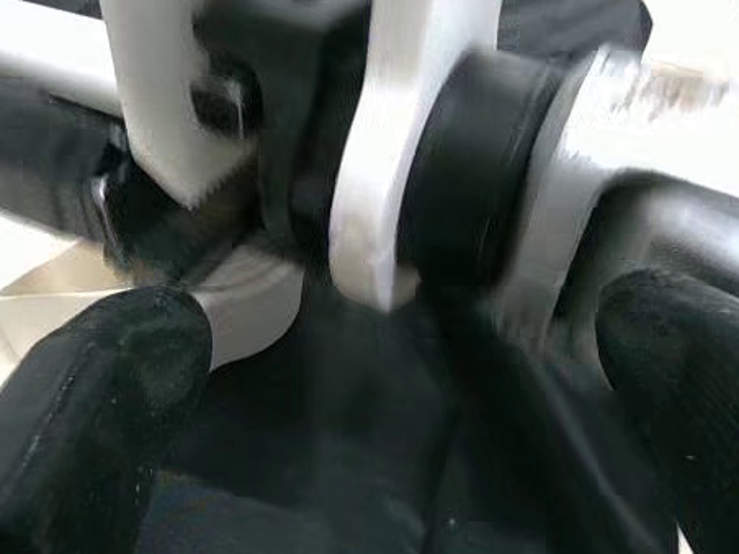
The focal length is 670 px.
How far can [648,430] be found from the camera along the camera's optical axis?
8.7 cm

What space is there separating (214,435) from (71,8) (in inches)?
8.46

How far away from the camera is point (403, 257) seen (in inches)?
4.36

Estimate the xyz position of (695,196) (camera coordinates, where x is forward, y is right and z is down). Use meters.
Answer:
(0.093, 0.045, -0.011)

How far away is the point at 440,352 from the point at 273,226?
0.340ft

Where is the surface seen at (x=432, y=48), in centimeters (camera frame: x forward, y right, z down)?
(9.5, 0.9, -3.3)

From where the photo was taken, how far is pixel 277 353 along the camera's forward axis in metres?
0.210

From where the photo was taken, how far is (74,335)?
7.2 cm

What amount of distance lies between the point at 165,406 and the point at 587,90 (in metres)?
0.072

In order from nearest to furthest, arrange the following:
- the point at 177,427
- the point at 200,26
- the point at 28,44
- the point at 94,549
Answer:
the point at 94,549
the point at 177,427
the point at 200,26
the point at 28,44

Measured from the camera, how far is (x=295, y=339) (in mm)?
214

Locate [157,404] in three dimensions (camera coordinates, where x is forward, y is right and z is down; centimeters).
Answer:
(8.1, -2.6, 1.5)

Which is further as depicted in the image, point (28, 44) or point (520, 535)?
point (28, 44)

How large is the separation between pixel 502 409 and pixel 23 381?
15.8 centimetres

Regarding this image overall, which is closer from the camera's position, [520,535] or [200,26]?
[200,26]

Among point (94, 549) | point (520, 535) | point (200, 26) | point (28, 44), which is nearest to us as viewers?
point (94, 549)

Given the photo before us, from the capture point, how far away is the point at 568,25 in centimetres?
34.9

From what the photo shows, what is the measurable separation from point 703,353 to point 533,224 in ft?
0.105

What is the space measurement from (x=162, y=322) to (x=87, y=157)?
0.184ft

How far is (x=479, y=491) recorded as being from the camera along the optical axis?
18.5 centimetres

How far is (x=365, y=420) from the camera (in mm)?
195

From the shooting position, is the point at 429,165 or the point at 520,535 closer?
the point at 429,165

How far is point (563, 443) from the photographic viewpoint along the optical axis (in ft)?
0.642
